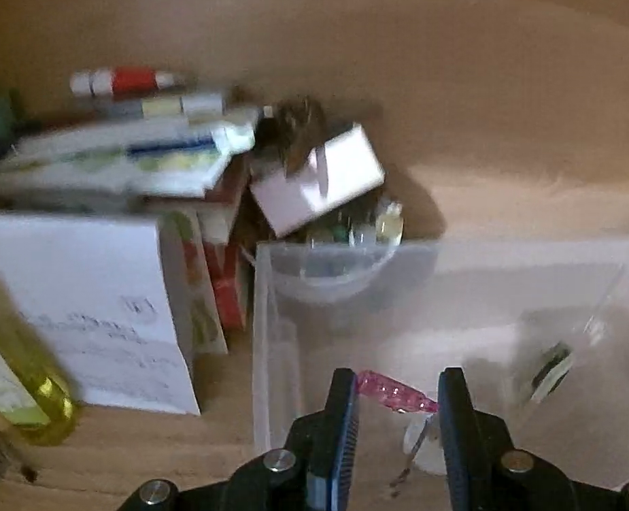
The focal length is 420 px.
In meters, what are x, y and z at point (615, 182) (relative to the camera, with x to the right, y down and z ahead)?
(0.286, -0.076, 0.325)

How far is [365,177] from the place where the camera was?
9.35 inches

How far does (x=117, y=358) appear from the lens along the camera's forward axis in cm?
20.4

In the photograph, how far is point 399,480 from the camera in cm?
19.4

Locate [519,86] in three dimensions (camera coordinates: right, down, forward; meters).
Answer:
(0.148, -0.131, 0.270)

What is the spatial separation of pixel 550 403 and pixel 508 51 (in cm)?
24.8

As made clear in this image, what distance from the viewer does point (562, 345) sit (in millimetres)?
213

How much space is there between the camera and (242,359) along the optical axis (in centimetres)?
26.1

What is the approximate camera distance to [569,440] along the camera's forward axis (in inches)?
7.88

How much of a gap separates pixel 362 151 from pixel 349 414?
168mm

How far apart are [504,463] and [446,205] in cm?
29.0

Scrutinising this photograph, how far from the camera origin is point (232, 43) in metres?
0.248

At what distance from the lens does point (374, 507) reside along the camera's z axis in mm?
184

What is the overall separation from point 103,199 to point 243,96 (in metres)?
0.144

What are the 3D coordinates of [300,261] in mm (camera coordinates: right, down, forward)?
(-8, 3, 227)

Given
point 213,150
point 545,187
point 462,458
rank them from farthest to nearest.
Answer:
point 545,187 > point 213,150 > point 462,458

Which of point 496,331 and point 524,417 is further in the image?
point 496,331

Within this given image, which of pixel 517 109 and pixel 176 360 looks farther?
pixel 517 109

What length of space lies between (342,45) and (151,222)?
180 mm

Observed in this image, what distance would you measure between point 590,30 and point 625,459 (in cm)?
31.1

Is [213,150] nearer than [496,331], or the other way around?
[213,150]

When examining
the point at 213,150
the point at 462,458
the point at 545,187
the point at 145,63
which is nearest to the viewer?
the point at 462,458

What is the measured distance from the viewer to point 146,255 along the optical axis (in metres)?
0.156
